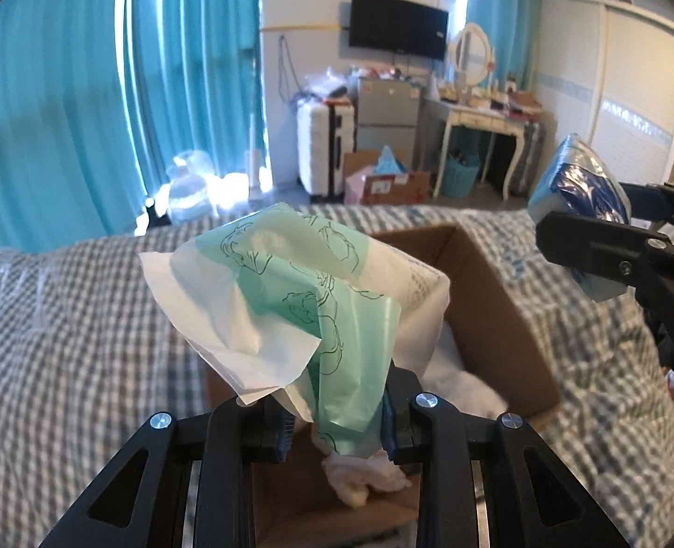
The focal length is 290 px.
**Question:** If I drew a straight line from the spot at pixel [251, 348] to the spot at pixel [472, 77], how long would it be? In cm, please.
**Answer:** 220.7 centimeters

**Question:** Give a pixel on the green-and-white pack, and its distance along the optical axis in cm.
**Answer:** [298, 296], 7.7 centimeters

**Question:** Point to a cardboard box.
**Answer:** [485, 296]

**Question:** how about the spot at pixel [252, 361], is it farther than 3 centimeters from the camera
**Answer:** Yep

